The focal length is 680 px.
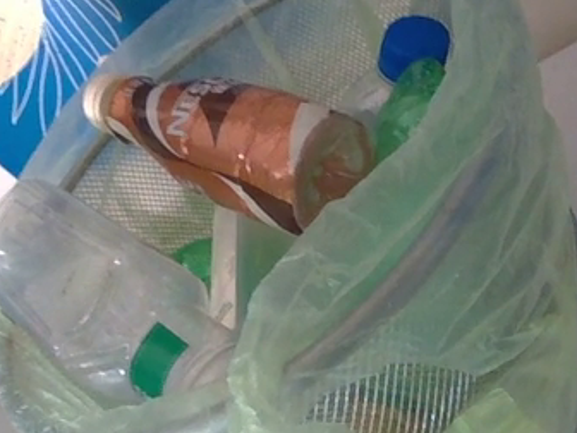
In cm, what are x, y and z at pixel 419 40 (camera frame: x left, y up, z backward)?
(-5.7, 7.6, -30.5)

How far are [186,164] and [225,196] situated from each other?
2.5cm

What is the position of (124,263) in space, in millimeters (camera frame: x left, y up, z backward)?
(63, -18, -254)

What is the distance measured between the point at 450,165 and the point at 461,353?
6.1cm

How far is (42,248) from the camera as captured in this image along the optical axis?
0.274m

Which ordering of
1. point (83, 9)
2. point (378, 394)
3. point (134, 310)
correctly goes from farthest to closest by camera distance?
point (83, 9) > point (134, 310) > point (378, 394)

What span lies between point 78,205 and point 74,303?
45mm

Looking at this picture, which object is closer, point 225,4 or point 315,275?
point 315,275

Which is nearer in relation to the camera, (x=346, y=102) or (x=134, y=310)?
(x=134, y=310)

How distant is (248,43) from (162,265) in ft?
0.579

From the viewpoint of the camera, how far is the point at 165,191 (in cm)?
41.6

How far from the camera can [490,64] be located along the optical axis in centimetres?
19.5

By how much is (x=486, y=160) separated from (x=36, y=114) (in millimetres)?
608

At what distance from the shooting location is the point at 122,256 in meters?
0.256

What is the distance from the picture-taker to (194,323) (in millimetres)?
238

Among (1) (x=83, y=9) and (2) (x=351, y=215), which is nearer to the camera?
(2) (x=351, y=215)

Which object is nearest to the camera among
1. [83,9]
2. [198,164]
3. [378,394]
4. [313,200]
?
[378,394]

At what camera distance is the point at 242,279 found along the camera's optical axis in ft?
0.979

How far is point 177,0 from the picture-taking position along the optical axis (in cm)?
38.9

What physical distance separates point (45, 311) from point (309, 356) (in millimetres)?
148

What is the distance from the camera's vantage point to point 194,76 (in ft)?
1.288

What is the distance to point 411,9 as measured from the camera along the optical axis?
1.046 feet

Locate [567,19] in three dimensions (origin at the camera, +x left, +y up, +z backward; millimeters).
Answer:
(-255, 180, -651)
